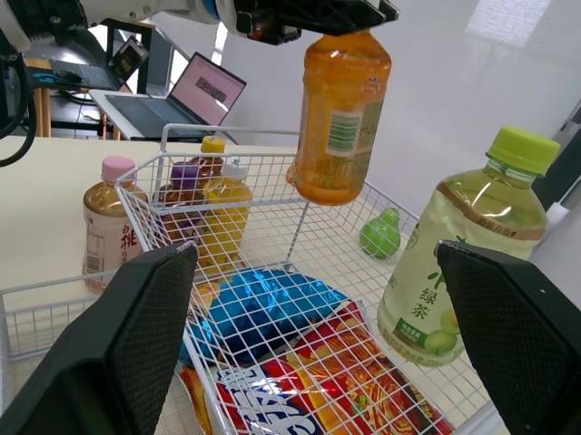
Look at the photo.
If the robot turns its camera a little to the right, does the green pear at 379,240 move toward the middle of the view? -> yes
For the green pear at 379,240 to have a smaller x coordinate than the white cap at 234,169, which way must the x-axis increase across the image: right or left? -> left
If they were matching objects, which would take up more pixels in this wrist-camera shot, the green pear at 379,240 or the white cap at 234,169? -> the white cap
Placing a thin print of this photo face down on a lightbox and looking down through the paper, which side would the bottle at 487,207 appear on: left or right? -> left
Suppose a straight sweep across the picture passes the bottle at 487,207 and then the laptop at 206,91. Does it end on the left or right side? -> left
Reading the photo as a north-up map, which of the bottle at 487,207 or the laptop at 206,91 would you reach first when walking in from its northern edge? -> the laptop
